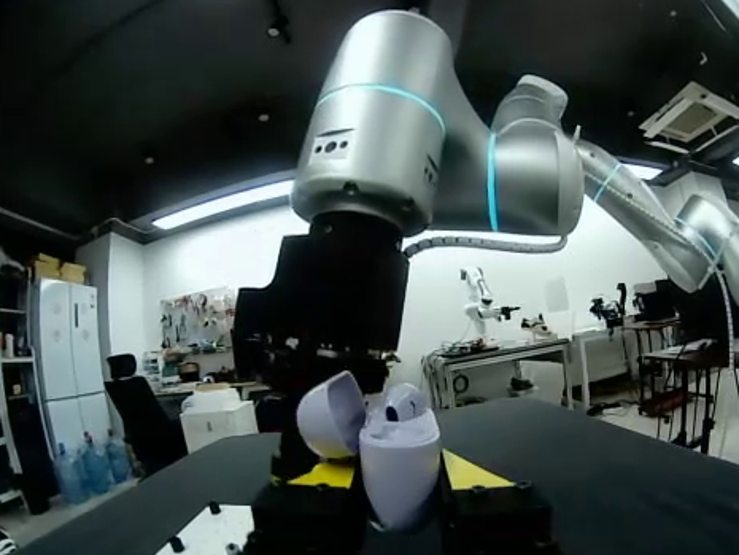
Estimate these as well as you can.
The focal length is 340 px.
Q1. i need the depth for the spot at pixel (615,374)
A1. 274.2 cm.

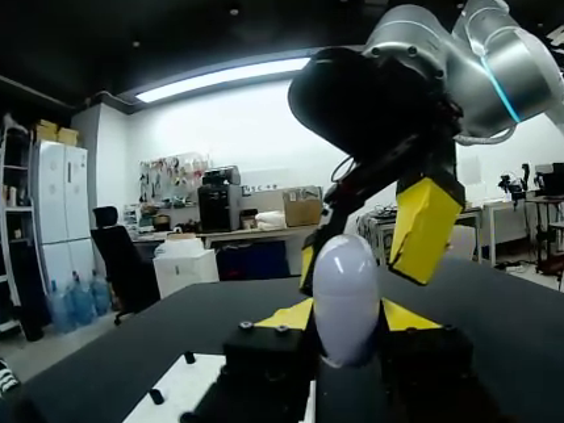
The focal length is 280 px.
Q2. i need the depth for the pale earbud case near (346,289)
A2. 8.9 cm.

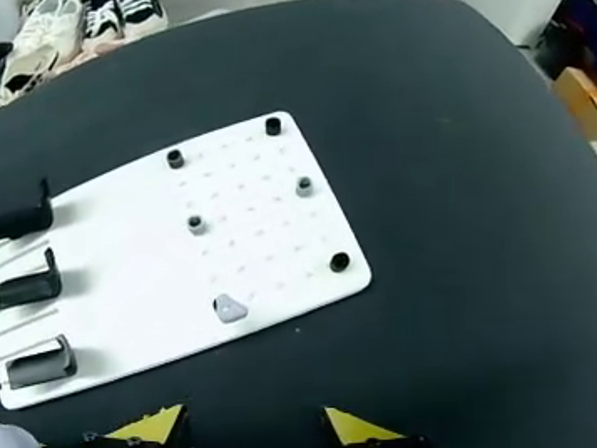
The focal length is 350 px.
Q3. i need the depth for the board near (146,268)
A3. 22.6 cm.

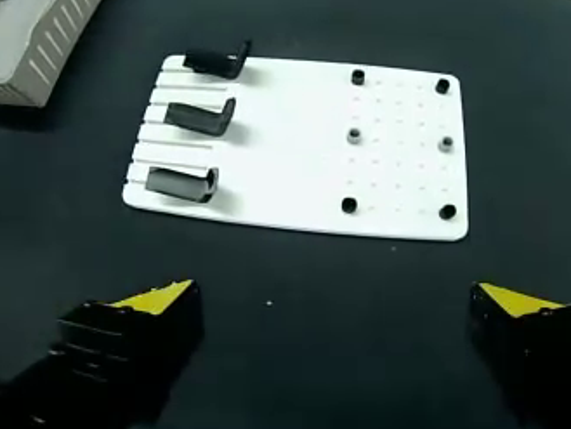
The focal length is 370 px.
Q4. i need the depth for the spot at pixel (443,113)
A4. 29.8 cm.

